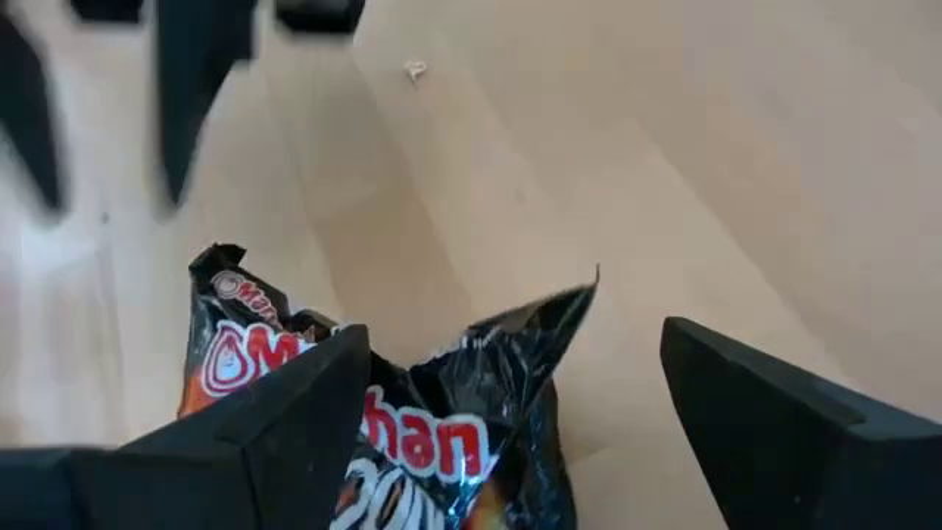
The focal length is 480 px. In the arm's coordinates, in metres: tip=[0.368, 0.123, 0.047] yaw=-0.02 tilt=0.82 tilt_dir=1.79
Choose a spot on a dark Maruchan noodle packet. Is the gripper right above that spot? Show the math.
Dark Maruchan noodle packet: at (479, 442)
Where the gripper would land: (541, 385)
Offset right in the image ≈ -0.008 m
Offset up in the image ≈ -0.020 m
Image right, in the arm's axes = (cos(yaw), sin(yaw)) = (cos(-0.02), sin(-0.02)) = (1.000, -0.020)
Image up, in the arm's axes = (-sin(yaw), cos(yaw)) = (0.020, 1.000)
Move = offset right · image right + offset up · image up = -0.008 · (1.000, -0.020) + (-0.020) · (0.020, 1.000) = (-0.008, -0.020) m
Target = tip + move = (0.368, 0.123) + (-0.008, -0.020) = (0.360, 0.103) m
Distance to move = √((-0.008)² + (-0.020)²) = 0.022 m
Lined up (within 0.02 m)? 0.022 ≥ 0.02, so no
